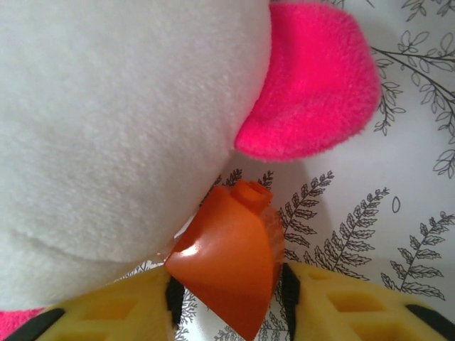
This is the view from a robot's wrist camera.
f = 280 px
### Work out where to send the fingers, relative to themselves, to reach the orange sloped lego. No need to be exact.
left by 0.00 m, up by 0.02 m, back by 0.01 m

